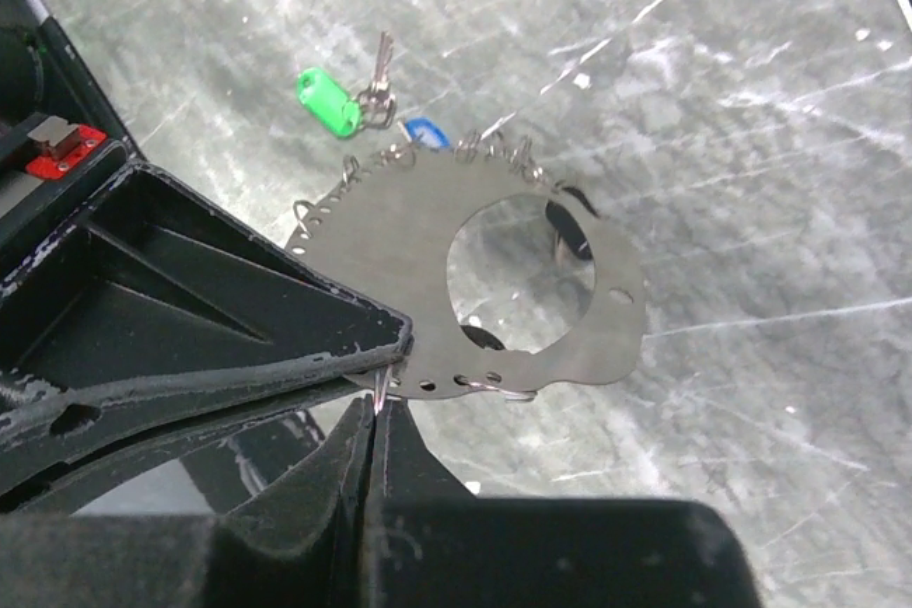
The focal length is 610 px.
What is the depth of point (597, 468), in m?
0.356
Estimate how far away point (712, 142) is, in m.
0.301
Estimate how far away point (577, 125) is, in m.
0.321
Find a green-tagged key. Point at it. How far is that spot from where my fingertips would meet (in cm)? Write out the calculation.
Where the fingertips would meet: pixel (381, 410), depth: about 14.9 cm
Green-tagged key: pixel (325, 98), depth: about 36.0 cm
Ahead = object depth - fingertip depth = 36.0 - 14.9 = 21.1 cm
Right of the fingertips: about -4.1 cm
Down from the fingertips: about -15.8 cm
Total distance = sqrt(ahead^2 + right^2 + down^2) = sqrt(21.1^2 + (-4.1)^2 + (-15.8)^2) = 26.7 cm
